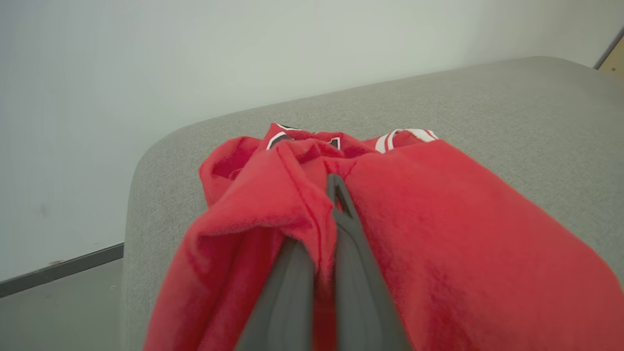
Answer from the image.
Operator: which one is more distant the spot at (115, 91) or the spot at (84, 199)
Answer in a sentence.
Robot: Of the spot at (115, 91) and the spot at (84, 199), the camera is farther from the spot at (84, 199).
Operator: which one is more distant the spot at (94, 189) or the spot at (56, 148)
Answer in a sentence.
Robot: Of the spot at (94, 189) and the spot at (56, 148), the camera is farther from the spot at (94, 189).
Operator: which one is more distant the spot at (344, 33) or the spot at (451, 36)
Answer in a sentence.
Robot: Of the spot at (344, 33) and the spot at (451, 36), the camera is farther from the spot at (451, 36).
